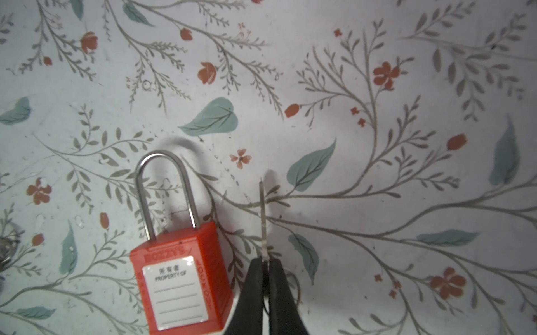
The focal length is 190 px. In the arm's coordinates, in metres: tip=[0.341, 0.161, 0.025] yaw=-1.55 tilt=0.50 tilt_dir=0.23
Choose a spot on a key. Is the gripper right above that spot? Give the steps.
Key: at (263, 220)
Spot straight below the gripper: (264, 269)
Offset right in the image ≈ -0.002 m
Offset up in the image ≈ 0.020 m
Image right, in the arm's axes = (cos(yaw), sin(yaw)) = (cos(-1.55), sin(-1.55)) = (0.021, -1.000)
Image up, in the arm's axes = (-sin(yaw), cos(yaw)) = (1.000, 0.021)
Move = offset right × image right + offset up × image up = -0.002 × (0.021, -1.000) + 0.020 × (1.000, 0.021) = (0.020, 0.002) m
New position = tip + move = (0.341, 0.161) + (0.020, 0.002) = (0.361, 0.163) m
Distance to move = √(0.020² + 0.002²) = 0.02010 m
Lined up (within 0.02 m)? 0.02010 ≥ 0.02, so no
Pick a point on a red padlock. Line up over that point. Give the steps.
Red padlock: at (180, 278)
Spot straight below the gripper: (264, 269)
Offset right in the image ≈ -0.040 m
Offset up in the image ≈ -0.003 m
Image right, in the arm's axes = (cos(yaw), sin(yaw)) = (cos(-1.55), sin(-1.55)) = (0.021, -1.000)
Image up, in the arm's axes = (-sin(yaw), cos(yaw)) = (1.000, 0.021)
Move = offset right × image right + offset up × image up = -0.040 × (0.021, -1.000) + (-0.003) × (1.000, 0.021) = (-0.004, 0.040) m
New position = tip + move = (0.341, 0.161) + (-0.004, 0.040) = (0.337, 0.201) m
Distance to move = √((-0.004)² + 0.040²) = 0.040 m
Lined up already (within 0.02 m)? 0.040 ≥ 0.02, so no
